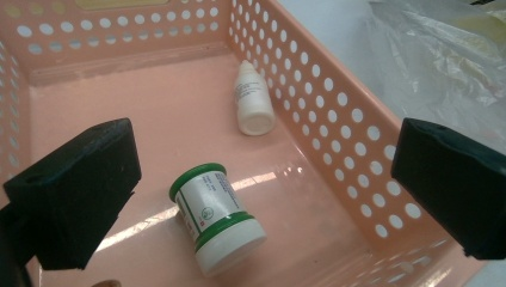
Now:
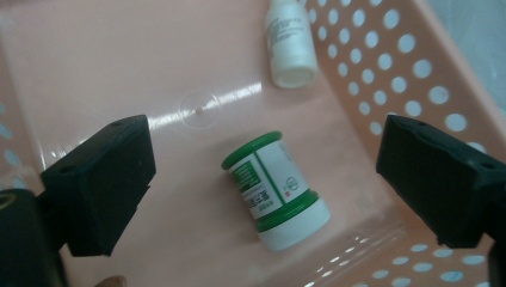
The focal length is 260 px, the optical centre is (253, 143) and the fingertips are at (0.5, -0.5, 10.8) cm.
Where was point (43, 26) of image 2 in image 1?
[63, 98]
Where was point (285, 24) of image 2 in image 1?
[246, 86]
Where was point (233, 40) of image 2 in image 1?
[209, 103]
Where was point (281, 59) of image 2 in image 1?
[243, 109]
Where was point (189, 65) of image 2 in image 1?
[170, 121]
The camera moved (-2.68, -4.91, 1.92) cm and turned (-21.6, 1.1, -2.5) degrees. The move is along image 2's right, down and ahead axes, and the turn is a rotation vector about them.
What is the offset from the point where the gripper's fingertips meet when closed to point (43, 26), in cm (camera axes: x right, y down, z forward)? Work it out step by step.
Same point in image 1: (63, 98)
Lens distortion: small
With the camera's turn undone = (63, 98) rotated by (21.6, -1.1, 2.5) degrees = (28, -28)
Disparity in y = -28 − 26 = -54 px
Pixels from centre = -28 − 143 = -171 px
Depth = (focal length × move down − pixels from centre × move ahead) ÷ disparity = (260 × (-4.91) − (-171) × 1.92) ÷ (-54) = (-1276.6 − (-328.32)) ÷ (-54) = -948.28 ÷ (-54) = 17.6 cm
Right of the camera ≈ -14.4 cm
Down from the camera ≈ -8.0 cm
Offset = (right, down, depth) − fingertips = (-14.4, -8.0, 17.6) − (0.5, -0.5, 10.8) = (-14.9, -7.5, 6.8) cm
Between the fingers? no
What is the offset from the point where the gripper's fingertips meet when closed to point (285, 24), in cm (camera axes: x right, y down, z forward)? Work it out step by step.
Same point in image 1: (246, 86)
Lens distortion: small
With the camera's turn undone = (246, 86) rotated by (21.6, -1.1, 2.5) degrees = (245, -33)
Disparity in y = -33 − 24 = -57 px
Pixels from centre = -33 − 143 = -176 px
Depth = (focal length × move down − pixels from centre × move ahead) ÷ disparity = (260 × (-4.91) − (-176) × 1.92) ÷ (-57) = (-1276.6 − (-337.92)) ÷ (-57) = -938.68 ÷ (-57) = 16.5 cm
Right of the camera = (x − centre x) × depth ÷ focal length = (285 − 253) × 16.5 ÷ 260 = 2.0 cm
Down from the camera = (y − centre y) × depth ÷ focal length = (24 − 143) × 16.5 ÷ 260 = -7.6 cm
Offset = (right, down, depth) − fingertips = (2.0, -7.6, 16.5) − (0.5, -0.5, 10.8) = (1.5, -7.1, 5.7) cm
Between the fingers? no
